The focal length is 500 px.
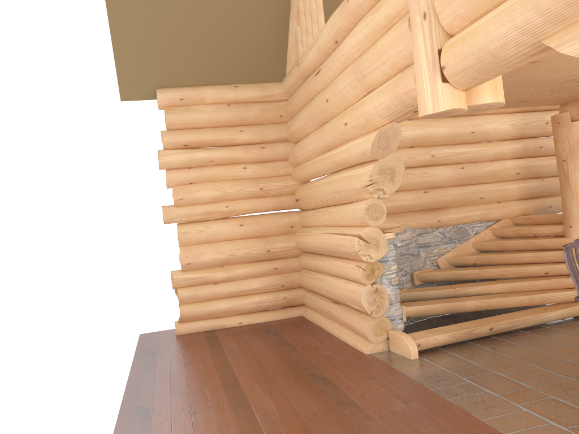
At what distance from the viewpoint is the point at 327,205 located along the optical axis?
7.98m

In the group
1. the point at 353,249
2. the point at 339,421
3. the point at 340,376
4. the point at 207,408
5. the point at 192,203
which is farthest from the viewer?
the point at 192,203

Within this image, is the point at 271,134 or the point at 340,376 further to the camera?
the point at 271,134

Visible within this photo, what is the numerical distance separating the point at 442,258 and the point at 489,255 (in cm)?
71

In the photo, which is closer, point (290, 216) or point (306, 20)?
point (306, 20)

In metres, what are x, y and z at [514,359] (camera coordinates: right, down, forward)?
(2.52, 1.59, 5.60)

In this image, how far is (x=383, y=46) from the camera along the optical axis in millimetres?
5097

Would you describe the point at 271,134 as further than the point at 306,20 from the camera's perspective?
Yes

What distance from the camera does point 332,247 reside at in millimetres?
7211

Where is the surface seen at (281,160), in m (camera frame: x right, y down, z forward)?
(-0.15, -1.06, 9.34)

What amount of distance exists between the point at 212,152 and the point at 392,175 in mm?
3899

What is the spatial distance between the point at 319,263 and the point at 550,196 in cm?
415

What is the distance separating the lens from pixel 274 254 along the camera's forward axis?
9229 millimetres

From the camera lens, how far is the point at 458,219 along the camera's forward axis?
8119 mm

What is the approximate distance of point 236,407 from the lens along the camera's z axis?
16.6 ft

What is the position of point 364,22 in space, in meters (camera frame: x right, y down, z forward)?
(0.85, -2.19, 5.64)

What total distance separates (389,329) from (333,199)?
2.06m

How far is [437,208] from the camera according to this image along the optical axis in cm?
816

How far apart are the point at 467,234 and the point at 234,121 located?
4508 mm

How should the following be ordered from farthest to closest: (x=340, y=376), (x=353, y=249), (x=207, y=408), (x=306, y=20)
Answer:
(x=306, y=20) → (x=353, y=249) → (x=340, y=376) → (x=207, y=408)

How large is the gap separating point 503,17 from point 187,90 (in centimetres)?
650

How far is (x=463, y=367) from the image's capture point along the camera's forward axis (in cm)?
553

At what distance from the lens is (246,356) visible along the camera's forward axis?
6.94m
